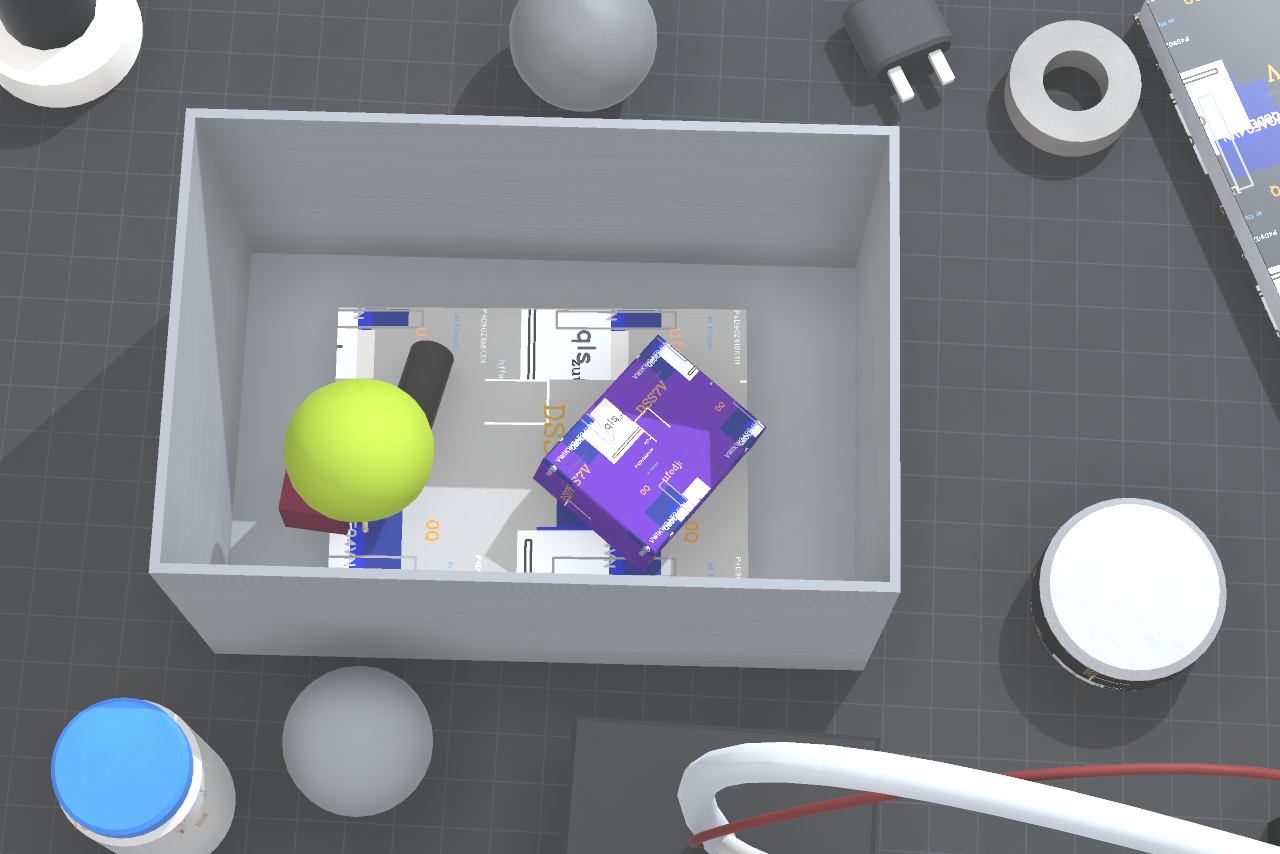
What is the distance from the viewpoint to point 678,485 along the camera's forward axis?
1.15 metres

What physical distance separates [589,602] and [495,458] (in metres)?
0.15

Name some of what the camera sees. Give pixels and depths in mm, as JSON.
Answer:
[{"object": "box", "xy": [648, 452], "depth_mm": 1155}]

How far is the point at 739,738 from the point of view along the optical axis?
1037mm

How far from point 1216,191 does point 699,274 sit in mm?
256

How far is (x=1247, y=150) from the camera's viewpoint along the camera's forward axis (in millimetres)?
1228

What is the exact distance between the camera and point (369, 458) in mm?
1082

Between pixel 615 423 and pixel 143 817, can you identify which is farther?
pixel 615 423

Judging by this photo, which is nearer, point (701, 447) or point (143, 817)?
point (143, 817)

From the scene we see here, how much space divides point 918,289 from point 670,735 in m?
0.30

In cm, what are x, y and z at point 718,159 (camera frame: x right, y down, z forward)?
(3.4, -11.6, 110.5)

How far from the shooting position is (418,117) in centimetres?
107.5

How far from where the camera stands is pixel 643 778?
103.2 cm

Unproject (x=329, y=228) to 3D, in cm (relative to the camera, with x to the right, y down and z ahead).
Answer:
(-14.6, -9.3, 120.0)

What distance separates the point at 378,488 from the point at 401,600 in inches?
2.16

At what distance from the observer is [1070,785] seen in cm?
116.9

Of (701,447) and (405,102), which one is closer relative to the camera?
(701,447)

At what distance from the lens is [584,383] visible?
119.9 centimetres
